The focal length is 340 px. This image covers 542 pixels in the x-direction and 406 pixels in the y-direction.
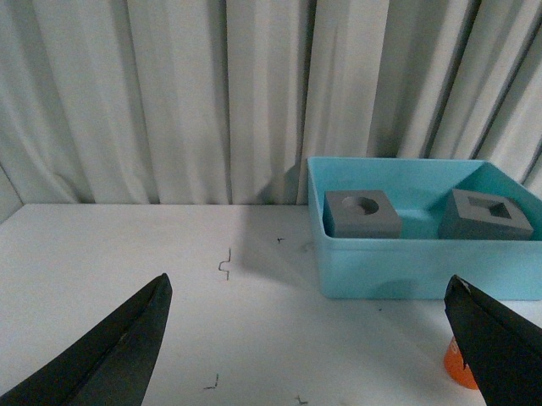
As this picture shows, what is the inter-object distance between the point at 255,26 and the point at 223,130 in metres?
0.17

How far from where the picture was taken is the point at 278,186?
62.0 centimetres

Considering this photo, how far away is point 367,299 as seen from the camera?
445 mm

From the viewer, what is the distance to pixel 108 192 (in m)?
0.61

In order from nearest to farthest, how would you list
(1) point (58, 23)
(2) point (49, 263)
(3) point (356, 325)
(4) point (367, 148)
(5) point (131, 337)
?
(5) point (131, 337) → (3) point (356, 325) → (1) point (58, 23) → (2) point (49, 263) → (4) point (367, 148)

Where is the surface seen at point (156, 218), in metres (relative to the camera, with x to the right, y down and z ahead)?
(-0.203, 0.019, 0.600)

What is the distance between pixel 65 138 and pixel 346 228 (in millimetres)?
482

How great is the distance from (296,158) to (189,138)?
185mm

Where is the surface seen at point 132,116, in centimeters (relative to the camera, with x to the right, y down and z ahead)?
(-22.3, -14.8, 54.2)

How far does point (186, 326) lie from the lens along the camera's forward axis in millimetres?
404

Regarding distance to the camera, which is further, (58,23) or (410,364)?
(58,23)

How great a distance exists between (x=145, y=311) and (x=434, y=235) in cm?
57.0

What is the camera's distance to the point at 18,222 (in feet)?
1.92

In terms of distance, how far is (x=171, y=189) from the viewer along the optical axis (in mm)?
620

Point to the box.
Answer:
(407,266)

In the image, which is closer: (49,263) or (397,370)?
(397,370)

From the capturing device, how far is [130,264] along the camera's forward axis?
0.50 m

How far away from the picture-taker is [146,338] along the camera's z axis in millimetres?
83
